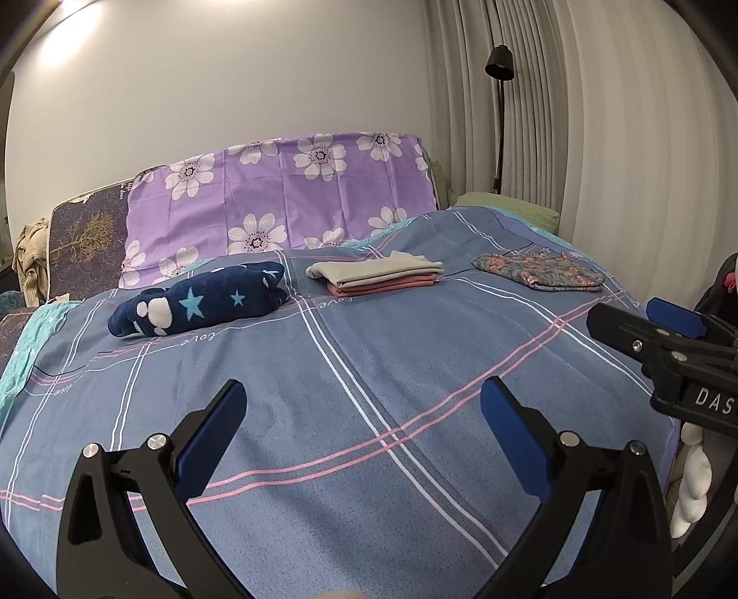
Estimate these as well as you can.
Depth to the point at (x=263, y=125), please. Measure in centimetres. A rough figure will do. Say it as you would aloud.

one hundred seven centimetres

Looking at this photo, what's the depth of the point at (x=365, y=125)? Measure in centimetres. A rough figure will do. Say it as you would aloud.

one hundred twenty-nine centimetres

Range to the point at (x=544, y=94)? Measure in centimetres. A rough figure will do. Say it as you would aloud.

seventy-nine centimetres

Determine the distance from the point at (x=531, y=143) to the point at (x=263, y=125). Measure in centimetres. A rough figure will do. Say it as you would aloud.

one hundred twenty-three centimetres

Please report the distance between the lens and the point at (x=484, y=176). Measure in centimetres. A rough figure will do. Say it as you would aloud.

one hundred thirty-three centimetres

